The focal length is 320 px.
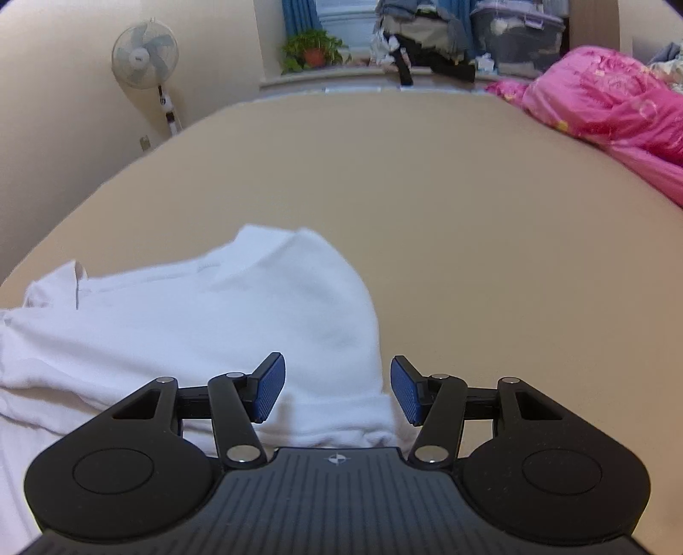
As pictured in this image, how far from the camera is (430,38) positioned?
4.750 feet

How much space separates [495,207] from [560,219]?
0.296 ft

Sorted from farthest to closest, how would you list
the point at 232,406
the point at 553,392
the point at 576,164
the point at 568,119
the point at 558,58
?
the point at 558,58
the point at 568,119
the point at 576,164
the point at 553,392
the point at 232,406

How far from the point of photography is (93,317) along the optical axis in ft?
0.803

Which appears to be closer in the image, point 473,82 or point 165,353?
point 165,353

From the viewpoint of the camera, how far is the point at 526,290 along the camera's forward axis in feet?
0.798

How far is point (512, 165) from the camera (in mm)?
459

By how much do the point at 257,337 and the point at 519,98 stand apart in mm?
1232

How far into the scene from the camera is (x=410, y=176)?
0.427 m

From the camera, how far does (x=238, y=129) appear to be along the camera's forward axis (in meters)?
0.773

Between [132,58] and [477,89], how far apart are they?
75.88 inches

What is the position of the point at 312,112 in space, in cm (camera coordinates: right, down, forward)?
(-8.7, -49.9, 82.8)

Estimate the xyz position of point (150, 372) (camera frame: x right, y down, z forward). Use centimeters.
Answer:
(-12.2, 5.6, 17.2)

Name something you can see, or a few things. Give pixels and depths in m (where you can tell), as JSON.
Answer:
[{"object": "potted green plant", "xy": [311, 49], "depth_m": 1.666}, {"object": "white standing fan", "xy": [144, 53], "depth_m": 1.139}, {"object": "pink floral quilt", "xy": [610, 102]}]

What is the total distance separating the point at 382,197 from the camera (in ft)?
1.255

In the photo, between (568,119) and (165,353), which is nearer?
(165,353)

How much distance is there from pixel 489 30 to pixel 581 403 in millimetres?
2099

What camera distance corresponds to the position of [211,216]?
389 mm
